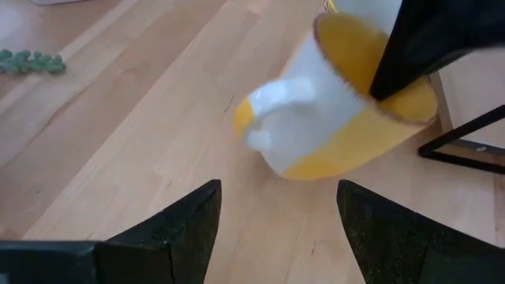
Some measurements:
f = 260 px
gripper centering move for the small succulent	left by 0.217 m, up by 0.046 m
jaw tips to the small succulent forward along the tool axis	0.134 m
